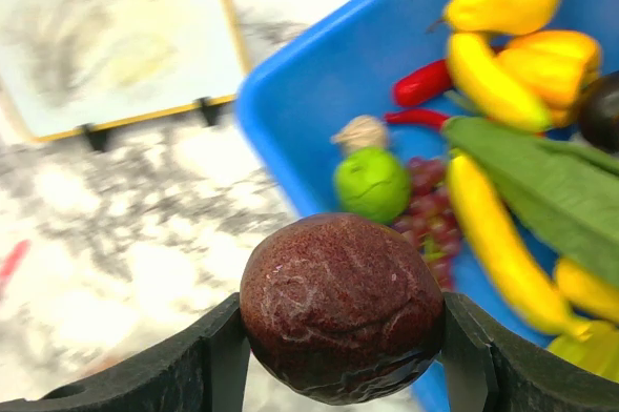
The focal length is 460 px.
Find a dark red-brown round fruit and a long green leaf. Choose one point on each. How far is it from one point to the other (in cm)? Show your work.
Dark red-brown round fruit: at (342, 299), depth ≈ 11.6 cm
Long green leaf: at (605, 222), depth ≈ 29.2 cm
Difference in the image plane ≈ 16.1 cm
Depth difference = 29.2 − 11.6 = 17.6 cm
Straight-line distance = √(difference in the image plane² + depth difference²) = √(16.1² + 17.6²) = 23.9 cm
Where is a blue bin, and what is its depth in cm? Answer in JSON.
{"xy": [311, 68], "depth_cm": 37.7}
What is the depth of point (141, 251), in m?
0.486
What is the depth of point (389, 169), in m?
0.382
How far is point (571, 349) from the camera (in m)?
0.322
